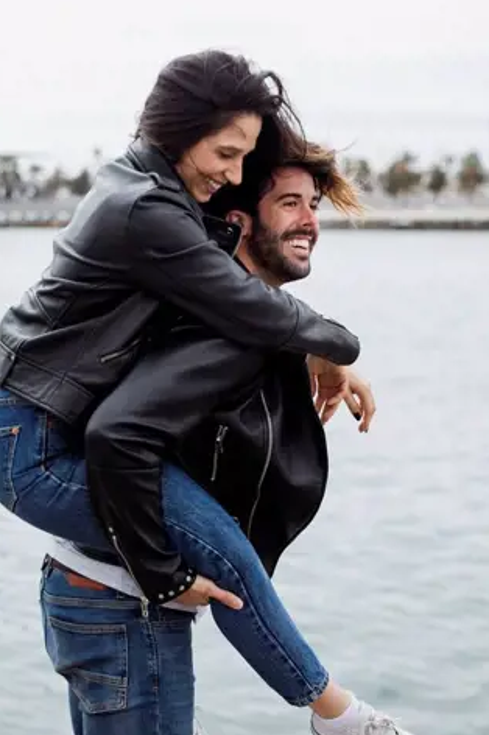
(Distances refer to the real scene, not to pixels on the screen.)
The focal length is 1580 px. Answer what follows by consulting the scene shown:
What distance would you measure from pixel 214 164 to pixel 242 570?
554 mm

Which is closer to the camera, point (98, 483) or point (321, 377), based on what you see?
point (98, 483)

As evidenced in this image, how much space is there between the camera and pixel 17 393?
6.98 feet

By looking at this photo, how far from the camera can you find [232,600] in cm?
214

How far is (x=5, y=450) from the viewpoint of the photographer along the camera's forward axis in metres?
2.15

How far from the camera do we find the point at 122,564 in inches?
85.5

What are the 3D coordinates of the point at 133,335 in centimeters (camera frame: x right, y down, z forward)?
(-15, -4, 212)

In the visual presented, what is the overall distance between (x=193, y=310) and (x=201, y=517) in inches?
10.9

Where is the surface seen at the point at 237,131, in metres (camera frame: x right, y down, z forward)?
(-0.01, -0.32, 2.15)

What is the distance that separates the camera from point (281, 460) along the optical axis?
7.14ft

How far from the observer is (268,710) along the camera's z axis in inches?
273

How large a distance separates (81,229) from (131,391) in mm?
231

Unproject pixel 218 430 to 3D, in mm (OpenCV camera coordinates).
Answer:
(-35, 85, 2142)

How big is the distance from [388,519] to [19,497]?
9682 mm

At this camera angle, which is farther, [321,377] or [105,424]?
[321,377]

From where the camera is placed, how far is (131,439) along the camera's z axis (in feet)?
6.75

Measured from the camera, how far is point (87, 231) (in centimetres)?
210

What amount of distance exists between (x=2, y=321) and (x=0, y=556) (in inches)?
323

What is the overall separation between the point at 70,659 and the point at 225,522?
0.30 metres

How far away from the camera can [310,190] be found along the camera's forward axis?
2.37 m
